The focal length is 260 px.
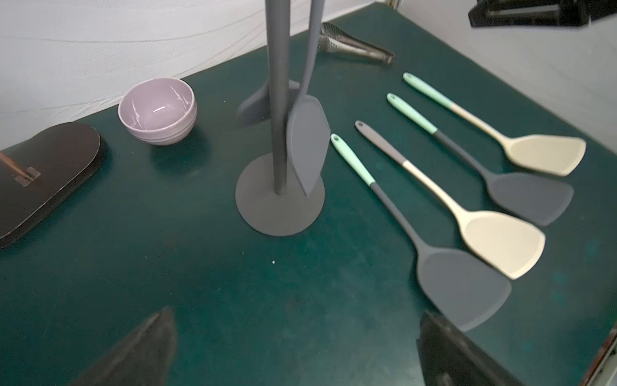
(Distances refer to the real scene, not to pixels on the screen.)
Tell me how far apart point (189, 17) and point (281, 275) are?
1.497 ft

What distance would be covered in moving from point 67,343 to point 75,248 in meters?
0.11

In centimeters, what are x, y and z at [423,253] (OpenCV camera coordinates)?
(15.8, 7.7, 36.9)

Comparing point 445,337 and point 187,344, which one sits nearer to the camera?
point 445,337

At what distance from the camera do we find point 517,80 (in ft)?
1.94

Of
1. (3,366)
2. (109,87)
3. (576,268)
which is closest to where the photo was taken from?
(3,366)

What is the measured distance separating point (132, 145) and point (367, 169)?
1.307 feet

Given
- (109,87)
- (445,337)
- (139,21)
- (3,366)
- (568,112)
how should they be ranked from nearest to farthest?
1. (445,337)
2. (3,366)
3. (139,21)
4. (109,87)
5. (568,112)

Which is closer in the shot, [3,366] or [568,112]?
[3,366]

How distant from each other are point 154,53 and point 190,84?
76mm

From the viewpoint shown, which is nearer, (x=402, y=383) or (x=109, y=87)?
(x=402, y=383)

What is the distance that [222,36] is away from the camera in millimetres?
518

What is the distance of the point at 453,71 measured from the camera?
1.884 ft

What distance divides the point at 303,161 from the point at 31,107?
0.48 m

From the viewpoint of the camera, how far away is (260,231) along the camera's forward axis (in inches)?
14.51

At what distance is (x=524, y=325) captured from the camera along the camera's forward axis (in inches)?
13.54

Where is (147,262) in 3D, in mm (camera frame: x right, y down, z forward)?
(-216, 86, 339)

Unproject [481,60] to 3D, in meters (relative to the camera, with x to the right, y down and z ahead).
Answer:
(0.411, -0.298, 0.629)

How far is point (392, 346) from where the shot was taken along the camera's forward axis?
0.32 metres

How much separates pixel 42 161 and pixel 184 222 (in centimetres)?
24.0

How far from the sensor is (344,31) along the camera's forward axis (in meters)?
0.62

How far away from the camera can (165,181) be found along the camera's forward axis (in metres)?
0.40

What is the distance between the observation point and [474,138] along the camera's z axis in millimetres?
485
